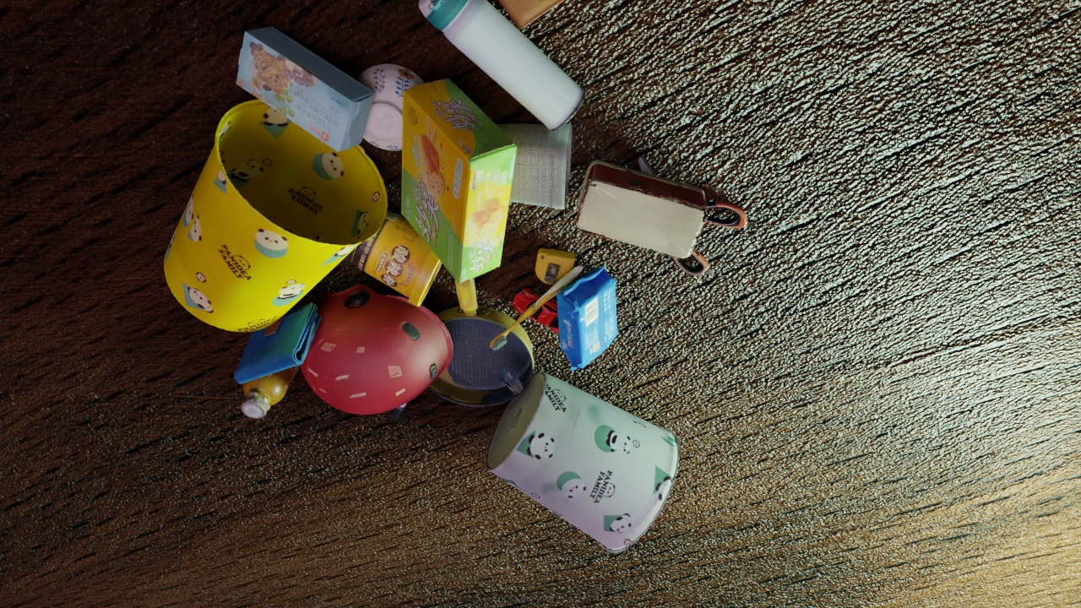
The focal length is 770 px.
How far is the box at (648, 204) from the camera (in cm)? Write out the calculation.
Endpoints: (580, 192), (703, 227)
True span ~ 17.3 cm
Apparent span = sqrt((703 - 580)**2 + (227 - 192)**2) = 128 px
Depth = focal length * true span / apparent span = 770 * 17.3 / 128 = 104.1 cm
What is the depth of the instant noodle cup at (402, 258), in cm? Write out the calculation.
Endpoints: (359, 245), (428, 290)
True span ~ 12.0 cm
Apparent span = sqrt((428 - 359)**2 + (290 - 245)**2) = 82 px
Depth = focal length * true span / apparent span = 770 * 12.0 / 82 = 112.7 cm
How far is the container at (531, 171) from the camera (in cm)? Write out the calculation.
Endpoints: (534, 123), (534, 205)
True span ~ 10.9 cm
Apparent span = 205 - 123 = 82 px
Depth = focal length * true span / apparent span = 770 * 10.9 / 82 = 102.4 cm
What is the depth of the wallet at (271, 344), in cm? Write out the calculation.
Endpoints: (235, 380), (316, 305)
True span ~ 16.3 cm
Apparent span = sqrt((316 - 235)**2 + (380 - 305)**2) = 110 px
Depth = focal length * true span / apparent span = 770 * 16.3 / 110 = 114.1 cm
